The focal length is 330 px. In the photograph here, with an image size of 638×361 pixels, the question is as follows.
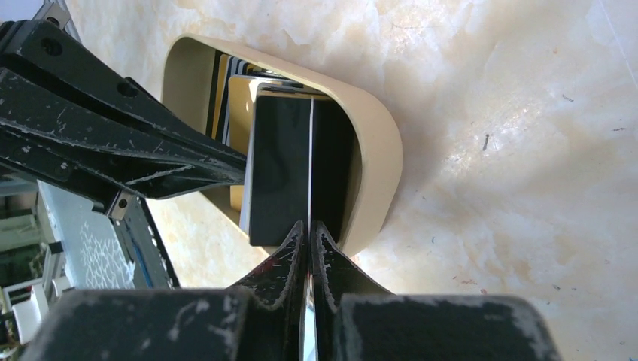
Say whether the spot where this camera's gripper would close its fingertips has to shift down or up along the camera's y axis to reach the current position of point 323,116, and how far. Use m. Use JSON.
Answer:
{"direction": "up", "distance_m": 0.050}

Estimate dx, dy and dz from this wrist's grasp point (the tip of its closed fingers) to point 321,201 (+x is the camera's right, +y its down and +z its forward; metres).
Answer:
(0.005, -0.012, 0.003)

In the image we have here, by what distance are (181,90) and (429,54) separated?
18.0cm

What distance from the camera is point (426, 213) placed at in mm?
167

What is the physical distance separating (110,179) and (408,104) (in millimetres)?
169

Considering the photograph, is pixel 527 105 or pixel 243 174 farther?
pixel 243 174

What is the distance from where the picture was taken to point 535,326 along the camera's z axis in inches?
1.24

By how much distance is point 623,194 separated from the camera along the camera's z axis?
0.116m

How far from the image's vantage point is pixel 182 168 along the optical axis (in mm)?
186

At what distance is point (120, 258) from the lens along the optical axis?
0.494 m

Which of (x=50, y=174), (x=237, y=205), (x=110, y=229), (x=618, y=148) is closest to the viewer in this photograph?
(x=618, y=148)

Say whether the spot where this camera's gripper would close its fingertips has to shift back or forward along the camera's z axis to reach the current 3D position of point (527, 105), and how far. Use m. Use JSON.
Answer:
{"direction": "back", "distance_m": 0.019}

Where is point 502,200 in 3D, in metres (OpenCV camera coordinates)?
(0.081, 0.008, 0.142)

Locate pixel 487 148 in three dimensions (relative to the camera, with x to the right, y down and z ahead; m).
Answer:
(0.074, -0.015, 0.143)

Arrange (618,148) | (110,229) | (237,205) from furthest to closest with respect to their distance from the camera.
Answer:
1. (110,229)
2. (237,205)
3. (618,148)

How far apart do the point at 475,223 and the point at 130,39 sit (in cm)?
40.7

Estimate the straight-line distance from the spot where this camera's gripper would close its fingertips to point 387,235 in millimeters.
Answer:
56

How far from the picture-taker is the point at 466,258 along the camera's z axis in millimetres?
156

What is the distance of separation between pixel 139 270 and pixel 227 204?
311 millimetres

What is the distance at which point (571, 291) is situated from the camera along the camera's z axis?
13.0cm

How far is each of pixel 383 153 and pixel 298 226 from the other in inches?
1.95

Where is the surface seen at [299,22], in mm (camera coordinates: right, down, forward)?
(-12, -99, 201)

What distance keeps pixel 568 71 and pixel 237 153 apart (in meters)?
0.153

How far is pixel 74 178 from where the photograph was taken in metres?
0.183

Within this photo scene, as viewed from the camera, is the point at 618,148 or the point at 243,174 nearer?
the point at 618,148

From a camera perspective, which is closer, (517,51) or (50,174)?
(517,51)

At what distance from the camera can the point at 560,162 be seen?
0.126 metres
